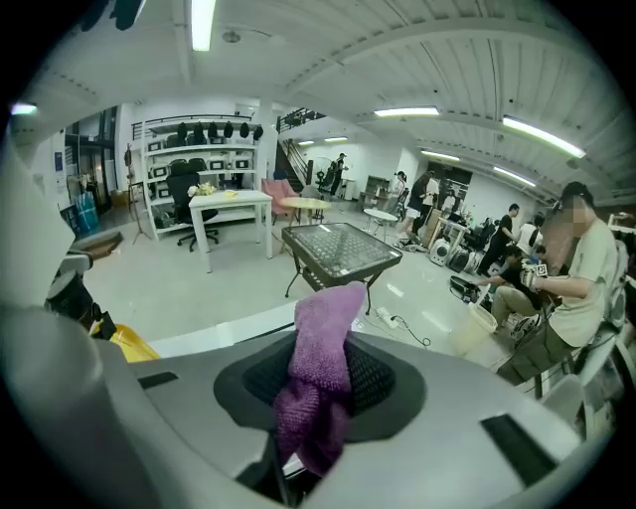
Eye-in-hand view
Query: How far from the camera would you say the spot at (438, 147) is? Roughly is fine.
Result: 3.34 metres
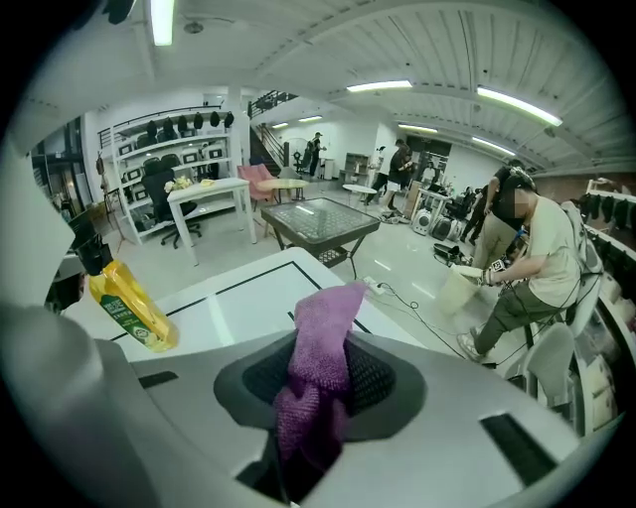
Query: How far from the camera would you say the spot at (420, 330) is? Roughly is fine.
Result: 1.03 metres
